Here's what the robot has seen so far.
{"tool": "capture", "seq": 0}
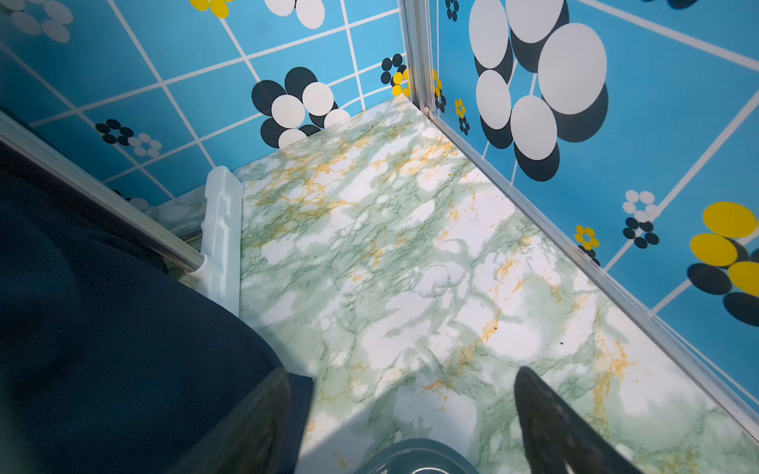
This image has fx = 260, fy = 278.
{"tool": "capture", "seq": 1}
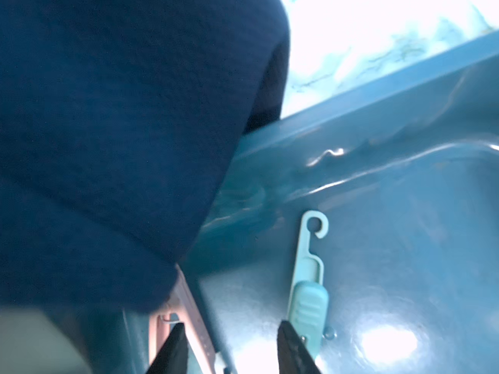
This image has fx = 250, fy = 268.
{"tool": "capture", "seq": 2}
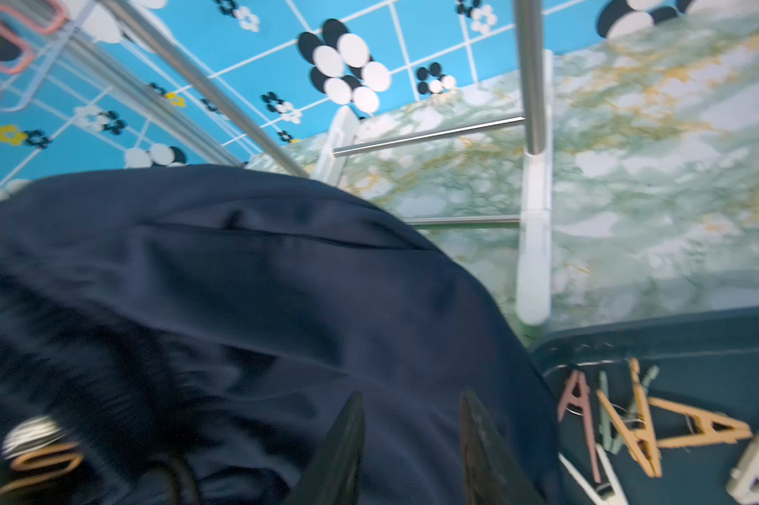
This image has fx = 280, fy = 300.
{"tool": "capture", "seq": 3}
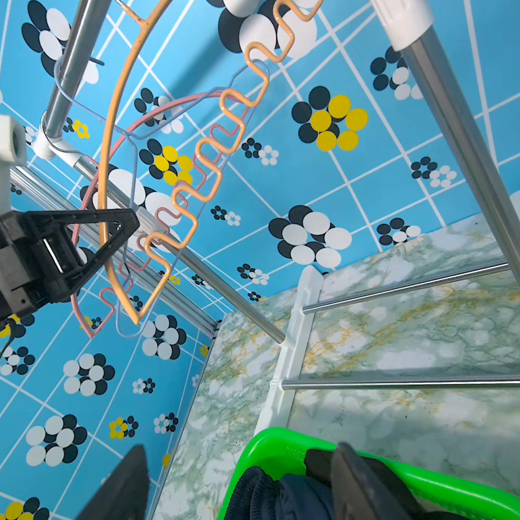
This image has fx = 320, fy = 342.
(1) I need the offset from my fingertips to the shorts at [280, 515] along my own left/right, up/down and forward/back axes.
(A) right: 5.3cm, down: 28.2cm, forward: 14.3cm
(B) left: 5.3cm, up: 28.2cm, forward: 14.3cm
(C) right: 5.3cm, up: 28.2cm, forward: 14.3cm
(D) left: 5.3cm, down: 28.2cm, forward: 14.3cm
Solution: (A) right: 5.3cm, down: 28.2cm, forward: 14.3cm
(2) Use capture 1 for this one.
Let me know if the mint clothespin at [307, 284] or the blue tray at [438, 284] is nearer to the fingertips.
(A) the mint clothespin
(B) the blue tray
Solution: (A) the mint clothespin
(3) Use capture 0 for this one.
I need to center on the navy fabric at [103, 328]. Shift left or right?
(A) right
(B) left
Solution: (B) left
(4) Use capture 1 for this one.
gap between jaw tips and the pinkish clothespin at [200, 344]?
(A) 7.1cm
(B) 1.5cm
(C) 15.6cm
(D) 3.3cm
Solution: (D) 3.3cm
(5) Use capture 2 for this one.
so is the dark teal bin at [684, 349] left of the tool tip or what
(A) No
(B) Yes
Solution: (A) No
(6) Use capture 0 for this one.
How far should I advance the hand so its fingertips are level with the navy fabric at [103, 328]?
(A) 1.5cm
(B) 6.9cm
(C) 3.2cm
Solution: (B) 6.9cm
